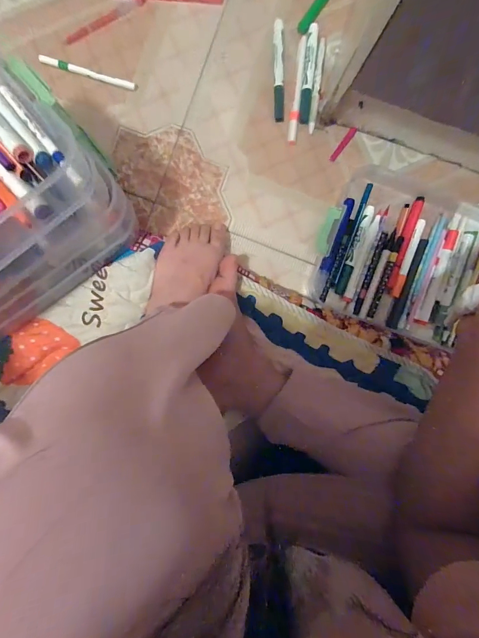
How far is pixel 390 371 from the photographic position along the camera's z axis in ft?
1.529

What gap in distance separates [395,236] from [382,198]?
0.062 metres

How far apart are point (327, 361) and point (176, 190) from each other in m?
0.338

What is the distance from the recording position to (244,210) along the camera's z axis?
50.4cm

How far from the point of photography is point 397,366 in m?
0.466

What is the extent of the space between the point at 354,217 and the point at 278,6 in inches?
13.09

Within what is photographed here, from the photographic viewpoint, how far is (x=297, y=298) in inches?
18.66

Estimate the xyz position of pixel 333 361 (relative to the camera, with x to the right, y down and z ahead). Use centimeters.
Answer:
(13.4, 6.0, 46.9)

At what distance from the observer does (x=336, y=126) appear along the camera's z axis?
1.653 feet

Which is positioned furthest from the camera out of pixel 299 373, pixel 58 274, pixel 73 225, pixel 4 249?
pixel 299 373

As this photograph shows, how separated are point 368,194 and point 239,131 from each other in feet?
0.720

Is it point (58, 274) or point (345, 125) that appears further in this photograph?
point (345, 125)

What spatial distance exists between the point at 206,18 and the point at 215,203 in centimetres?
26.7

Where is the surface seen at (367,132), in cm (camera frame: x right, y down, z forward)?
(19.8, -28.8, 51.1)

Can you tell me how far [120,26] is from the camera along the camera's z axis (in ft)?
1.593

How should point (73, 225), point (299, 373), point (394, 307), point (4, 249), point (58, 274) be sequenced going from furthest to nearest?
point (394, 307), point (299, 373), point (58, 274), point (73, 225), point (4, 249)

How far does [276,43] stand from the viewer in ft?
1.595

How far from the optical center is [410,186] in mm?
517

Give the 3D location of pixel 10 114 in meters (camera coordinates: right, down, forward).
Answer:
(-0.215, -0.192, 0.310)

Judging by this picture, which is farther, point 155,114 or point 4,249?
point 155,114

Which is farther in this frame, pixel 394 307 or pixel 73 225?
pixel 394 307

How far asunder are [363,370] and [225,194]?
1.085 ft

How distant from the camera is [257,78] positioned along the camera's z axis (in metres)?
0.490
